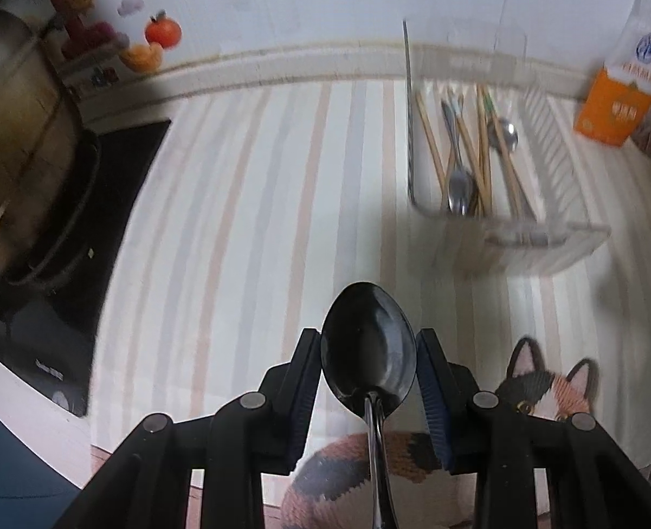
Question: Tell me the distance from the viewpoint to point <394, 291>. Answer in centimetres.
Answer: 26.7

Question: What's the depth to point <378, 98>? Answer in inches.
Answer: 14.0

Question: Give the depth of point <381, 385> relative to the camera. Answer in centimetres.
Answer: 10.0

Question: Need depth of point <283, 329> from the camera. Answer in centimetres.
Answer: 26.9

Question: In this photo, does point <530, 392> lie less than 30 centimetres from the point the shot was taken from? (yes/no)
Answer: Yes

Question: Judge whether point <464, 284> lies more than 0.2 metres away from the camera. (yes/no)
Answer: Yes

